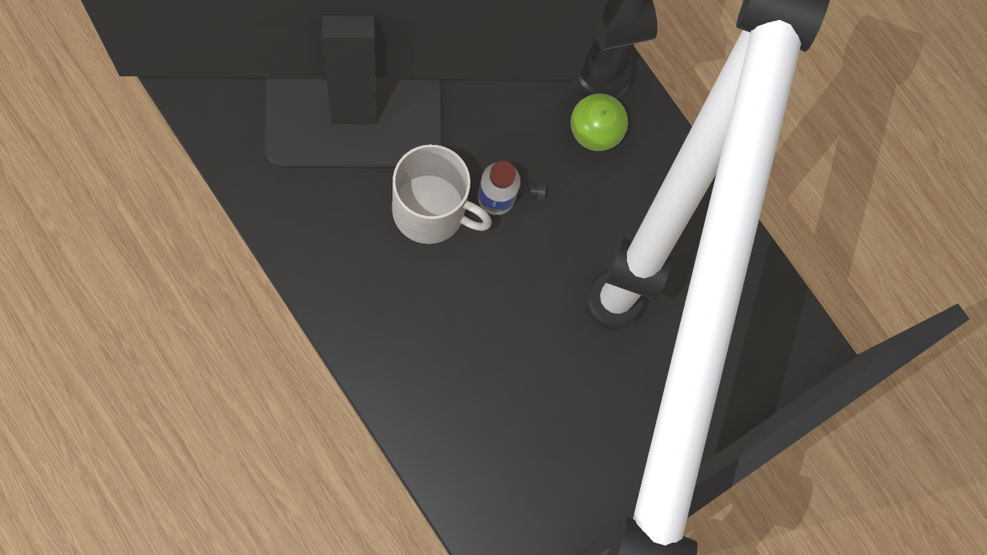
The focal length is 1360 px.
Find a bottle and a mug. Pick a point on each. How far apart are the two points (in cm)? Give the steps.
Bottle: at (499, 188), depth: about 160.9 cm
Mug: at (432, 194), depth: about 168.4 cm
Difference across the image: about 8.2 cm
Depth difference = 168.4 - 160.9 = 7.5 cm
Distance = sqrt(difference across the image^2 + depth difference^2) = sqrt(8.2^2 + 7.5^2) = 11.1 cm
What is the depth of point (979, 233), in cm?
263.5
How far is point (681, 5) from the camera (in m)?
2.70
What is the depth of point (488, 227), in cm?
161.8
